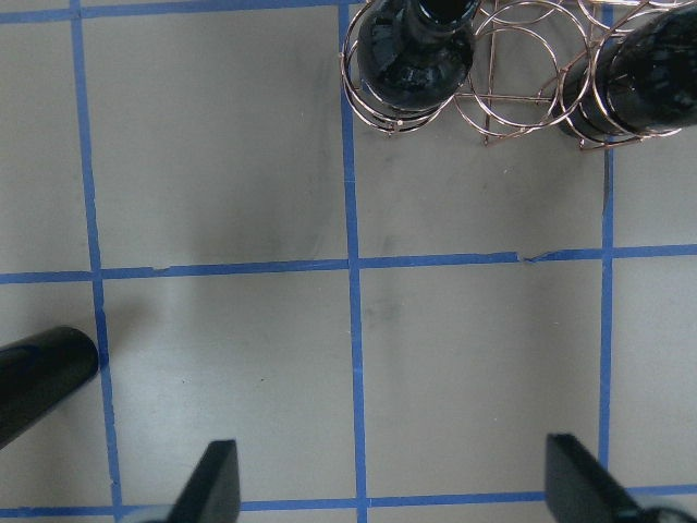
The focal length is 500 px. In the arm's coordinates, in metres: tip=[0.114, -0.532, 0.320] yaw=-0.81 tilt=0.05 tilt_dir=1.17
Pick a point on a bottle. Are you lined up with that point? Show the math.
Bottle: at (415, 43)
Spot straight below the gripper: (371, 306)
Offset right in the picture ~ 0.022 m
Offset up in the picture ~ 0.167 m
Picture right, in the arm's axes = (cos(yaw), sin(yaw)) = (cos(-0.81), sin(-0.81)) = (0.689, -0.724)
Picture up, in the arm's axes = (-sin(yaw), cos(yaw)) = (0.724, 0.689)
Move = offset right * picture right + offset up * picture up = 0.022 * (0.689, -0.724) + 0.167 * (0.724, 0.689) = (0.136, 0.099) m
New position = tip + move = (0.114, -0.532) + (0.136, 0.099) = (0.250, -0.433) m
Length of the move = sqrt(0.136**2 + 0.099**2) = 0.168 m
Lined up (within 0.02 m)? 0.168 >= 0.02, so no
